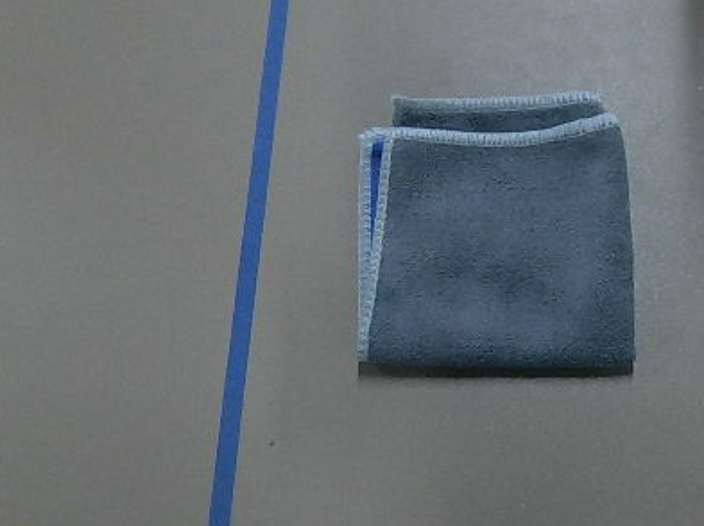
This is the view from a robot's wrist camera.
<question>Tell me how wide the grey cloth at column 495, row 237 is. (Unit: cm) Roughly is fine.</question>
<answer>13 centimeters</answer>
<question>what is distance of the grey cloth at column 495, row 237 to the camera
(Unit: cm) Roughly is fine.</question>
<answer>38 centimeters</answer>
